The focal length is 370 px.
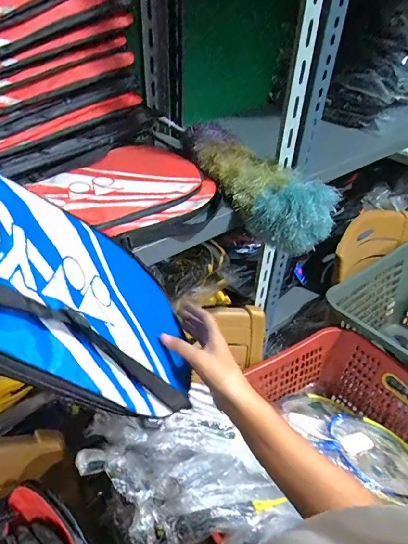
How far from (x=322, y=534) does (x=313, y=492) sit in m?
0.136

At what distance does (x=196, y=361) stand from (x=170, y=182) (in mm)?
344

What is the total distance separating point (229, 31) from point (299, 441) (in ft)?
2.423

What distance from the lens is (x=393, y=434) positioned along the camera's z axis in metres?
0.920

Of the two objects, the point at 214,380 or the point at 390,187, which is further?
the point at 390,187

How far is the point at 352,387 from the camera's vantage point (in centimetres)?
105.7

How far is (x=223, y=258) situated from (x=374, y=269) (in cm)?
76.6

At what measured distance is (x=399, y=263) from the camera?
1314 mm

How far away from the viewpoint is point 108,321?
0.368m

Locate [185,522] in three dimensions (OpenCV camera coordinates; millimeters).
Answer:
(-26, 365, 540)

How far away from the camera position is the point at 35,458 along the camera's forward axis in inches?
24.10

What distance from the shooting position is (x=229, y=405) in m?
0.425

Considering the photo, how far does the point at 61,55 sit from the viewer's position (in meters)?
0.616

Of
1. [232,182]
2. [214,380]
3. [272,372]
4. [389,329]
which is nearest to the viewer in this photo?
[214,380]

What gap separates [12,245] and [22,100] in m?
0.428

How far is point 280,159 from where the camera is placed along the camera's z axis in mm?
650

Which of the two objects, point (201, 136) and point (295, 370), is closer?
point (201, 136)

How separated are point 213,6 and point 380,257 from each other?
3.307ft

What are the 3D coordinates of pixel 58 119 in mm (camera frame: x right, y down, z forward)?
(-258, -272, 659)

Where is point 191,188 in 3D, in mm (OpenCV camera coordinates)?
(-21, -139, 616)

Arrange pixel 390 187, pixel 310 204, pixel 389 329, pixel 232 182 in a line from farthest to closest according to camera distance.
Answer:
pixel 390 187 → pixel 389 329 → pixel 232 182 → pixel 310 204

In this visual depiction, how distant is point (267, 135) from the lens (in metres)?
0.813
